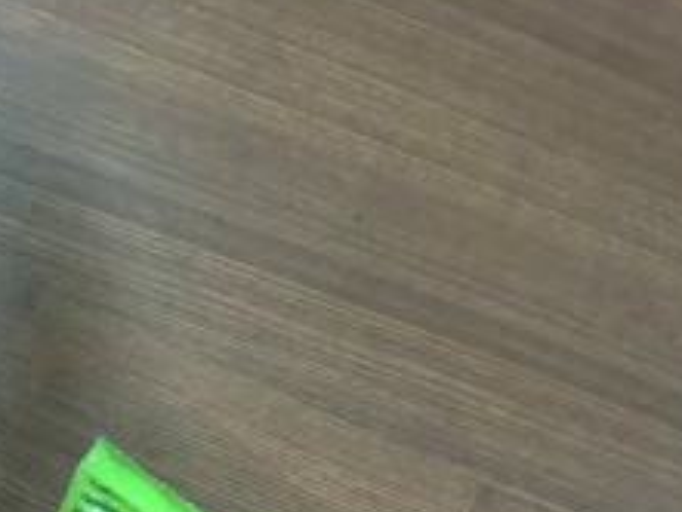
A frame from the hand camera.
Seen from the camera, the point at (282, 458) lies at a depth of 331 mm.
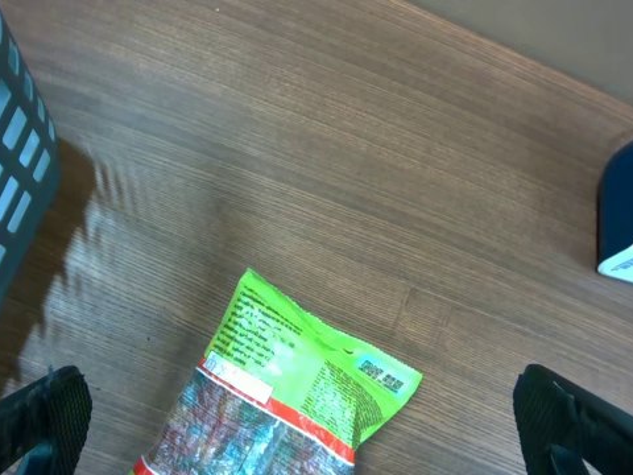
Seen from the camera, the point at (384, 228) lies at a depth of 359 mm.
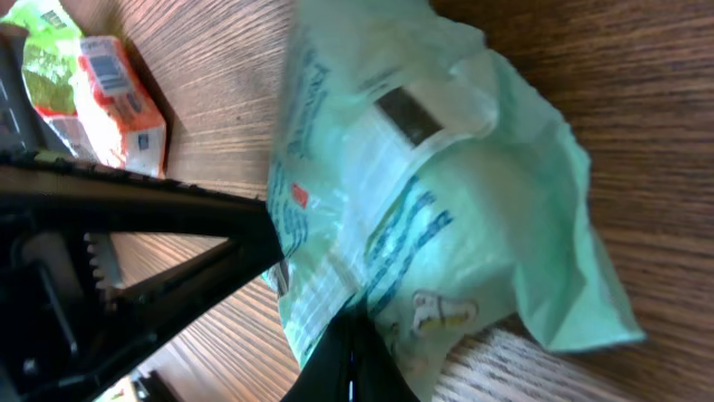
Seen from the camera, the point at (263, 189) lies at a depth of 150 mm.
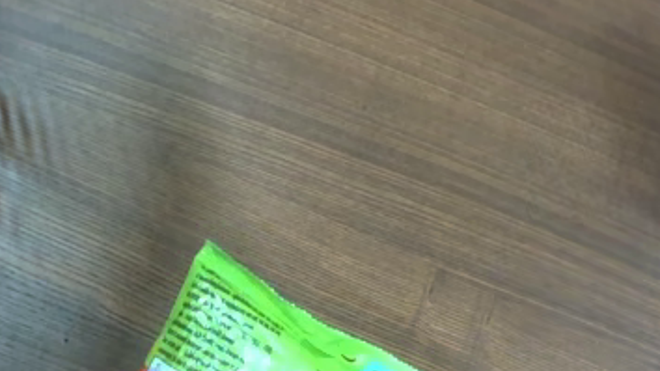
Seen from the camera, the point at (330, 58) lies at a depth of 380 mm.
